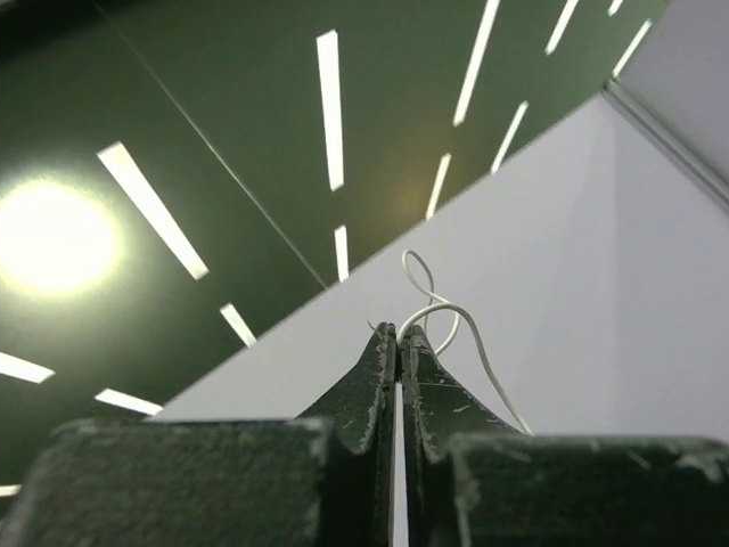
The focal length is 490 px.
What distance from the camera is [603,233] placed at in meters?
0.81

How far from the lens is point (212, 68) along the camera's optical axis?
118.1 centimetres

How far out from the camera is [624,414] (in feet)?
2.32

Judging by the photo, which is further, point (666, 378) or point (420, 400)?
point (666, 378)

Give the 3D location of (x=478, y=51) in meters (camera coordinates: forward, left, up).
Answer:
(1.378, -0.328, 0.632)

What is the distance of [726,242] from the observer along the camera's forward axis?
2.638 ft

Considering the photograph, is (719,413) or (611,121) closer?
(719,413)

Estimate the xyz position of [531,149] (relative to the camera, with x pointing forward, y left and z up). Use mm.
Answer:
(872, -304, 225)

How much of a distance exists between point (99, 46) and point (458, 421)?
1269 millimetres

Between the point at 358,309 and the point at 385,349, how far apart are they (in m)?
0.65

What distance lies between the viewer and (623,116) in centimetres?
90.4

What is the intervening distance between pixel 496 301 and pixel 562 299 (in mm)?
109

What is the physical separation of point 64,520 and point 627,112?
1069mm

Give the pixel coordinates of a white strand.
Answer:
(473, 326)

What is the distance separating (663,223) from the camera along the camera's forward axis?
81.9 cm

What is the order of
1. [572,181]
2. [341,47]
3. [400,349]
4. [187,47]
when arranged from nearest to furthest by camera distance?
1. [400,349]
2. [572,181]
3. [187,47]
4. [341,47]

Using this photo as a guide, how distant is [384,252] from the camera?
0.82 meters

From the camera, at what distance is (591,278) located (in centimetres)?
78.3
